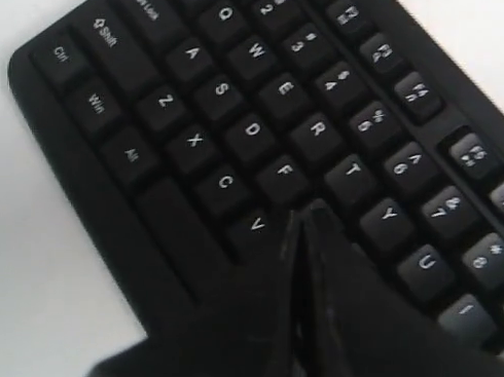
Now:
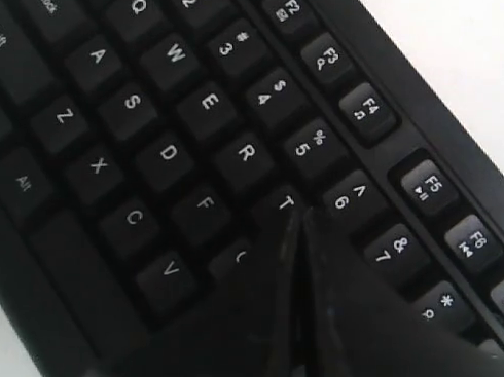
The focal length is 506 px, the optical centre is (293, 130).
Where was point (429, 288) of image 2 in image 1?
[480, 238]
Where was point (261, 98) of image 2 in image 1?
[328, 85]
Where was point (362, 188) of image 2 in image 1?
[417, 157]
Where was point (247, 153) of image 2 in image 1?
[318, 129]
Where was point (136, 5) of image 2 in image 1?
[223, 13]
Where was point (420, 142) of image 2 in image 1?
[463, 120]
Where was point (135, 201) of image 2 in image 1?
[226, 168]
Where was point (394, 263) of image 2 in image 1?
[448, 218]
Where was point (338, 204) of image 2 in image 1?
[397, 170]
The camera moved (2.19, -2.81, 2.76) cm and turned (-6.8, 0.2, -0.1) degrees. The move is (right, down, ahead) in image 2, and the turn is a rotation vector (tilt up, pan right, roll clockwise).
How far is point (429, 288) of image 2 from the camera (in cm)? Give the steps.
In image 1: (480, 238)
Lens distortion: small
With the camera's turn undone = (480, 238) rotated by (6.8, -0.2, 0.1) degrees = (475, 177)
Shift in y = 177 - 288 = -111 px
Pixels from centre = 177 - 130 = 47 px
Depth = (focal length · move down - pixels from centre · move ahead) / shift = (506 · (-2.81) - 47 · 2.76) / (-111) = (-1421.86 - 129.72) / (-111) = -1551.58 / (-111) = 14.0 cm
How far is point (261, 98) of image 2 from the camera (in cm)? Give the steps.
In image 1: (328, 85)
Lens distortion: small
With the camera's turn undone = (328, 85) rotated by (6.8, -0.2, 0.1) degrees = (327, 24)
Shift in y = 24 - 98 = -74 px
Pixels from centre = 24 - 130 = -106 px
Depth = (focal length · move down - pixels from centre · move ahead) / shift = (506 · (-2.81) - (-106) · 2.76) / (-74) = (-1421.86 - (-292.56)) / (-74) = -1129.3 / (-74) = 15.3 cm
